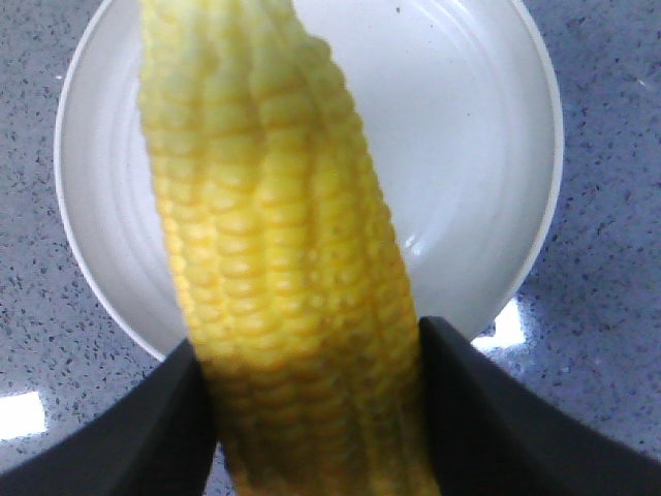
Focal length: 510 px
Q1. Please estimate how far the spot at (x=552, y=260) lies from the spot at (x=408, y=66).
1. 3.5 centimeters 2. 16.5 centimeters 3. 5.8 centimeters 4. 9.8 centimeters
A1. 4. 9.8 centimeters

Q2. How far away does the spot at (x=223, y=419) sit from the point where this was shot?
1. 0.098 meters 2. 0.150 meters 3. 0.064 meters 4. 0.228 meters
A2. 1. 0.098 meters

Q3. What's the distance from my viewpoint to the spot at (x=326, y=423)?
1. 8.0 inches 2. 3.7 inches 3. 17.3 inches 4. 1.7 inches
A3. 2. 3.7 inches

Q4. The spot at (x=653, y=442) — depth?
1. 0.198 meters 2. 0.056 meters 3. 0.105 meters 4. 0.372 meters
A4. 1. 0.198 meters

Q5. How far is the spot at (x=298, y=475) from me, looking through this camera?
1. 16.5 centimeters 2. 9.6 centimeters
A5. 2. 9.6 centimeters

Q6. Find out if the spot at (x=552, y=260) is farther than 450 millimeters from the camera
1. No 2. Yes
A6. 1. No

